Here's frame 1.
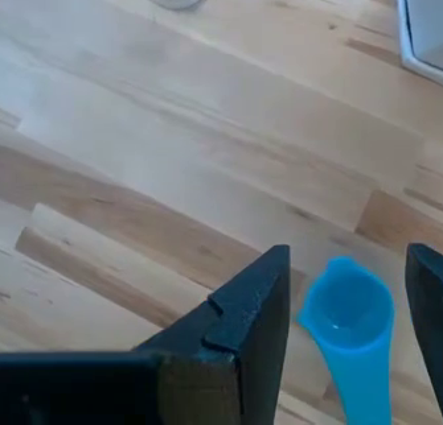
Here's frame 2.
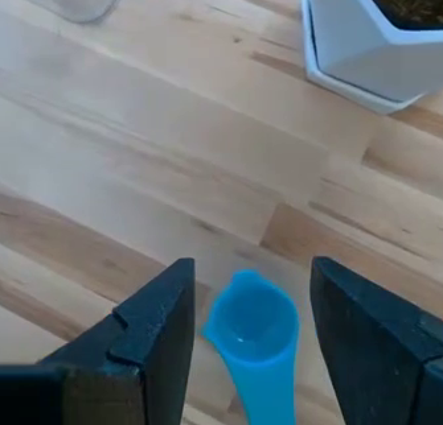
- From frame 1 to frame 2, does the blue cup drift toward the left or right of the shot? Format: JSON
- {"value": "left"}
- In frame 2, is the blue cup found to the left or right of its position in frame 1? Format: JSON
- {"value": "left"}
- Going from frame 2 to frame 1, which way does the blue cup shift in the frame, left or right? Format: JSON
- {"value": "right"}
